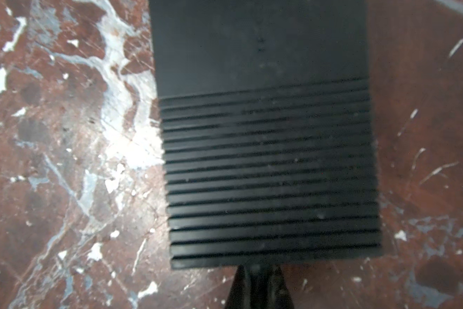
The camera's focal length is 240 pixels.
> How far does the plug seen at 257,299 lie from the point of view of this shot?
3.2in
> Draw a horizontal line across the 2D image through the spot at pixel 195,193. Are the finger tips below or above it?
below
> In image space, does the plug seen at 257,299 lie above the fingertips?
no
